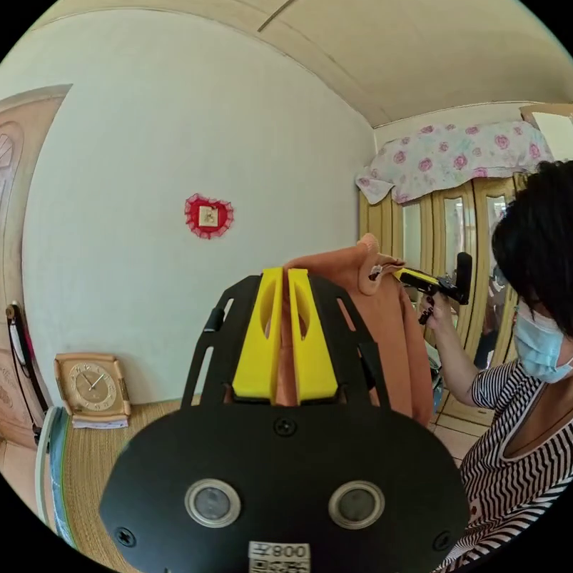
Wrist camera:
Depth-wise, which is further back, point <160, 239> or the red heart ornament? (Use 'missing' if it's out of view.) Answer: the red heart ornament
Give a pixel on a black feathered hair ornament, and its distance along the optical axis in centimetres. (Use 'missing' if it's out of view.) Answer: missing
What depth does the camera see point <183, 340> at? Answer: 117 cm
